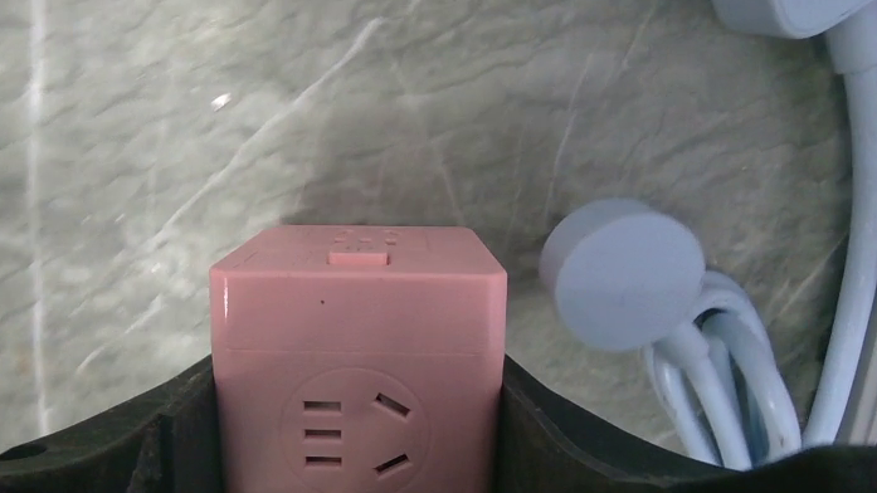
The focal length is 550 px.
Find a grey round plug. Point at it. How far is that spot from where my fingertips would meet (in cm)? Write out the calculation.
Where the fingertips would meet: at (363, 354), depth: about 14.9 cm
Grey round plug: at (620, 268), depth: about 12.8 cm
Ahead = object depth - fingertip depth = 12.8 - 14.9 = -2.1 cm
Right of the fingertips: about 6.1 cm
Down from the fingertips: about -2.3 cm
Distance = sqrt(ahead^2 + right^2 + down^2) = sqrt((-2.1)^2 + 6.1^2 + (-2.3)^2) = 6.8 cm
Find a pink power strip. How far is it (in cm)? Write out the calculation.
Location: (357, 310)
Edges: (215, 377), (499, 381)
Size in the image = sqrt((499 - 215)^2 + (381 - 377)^2) = 284 px
Real size: about 5.6 cm
Depth = focal length * real size / size in the image = 550 * 5.6 / 284 = 10.8 cm
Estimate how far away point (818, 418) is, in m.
0.160
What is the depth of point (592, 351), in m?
0.181
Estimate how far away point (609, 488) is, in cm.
6.2
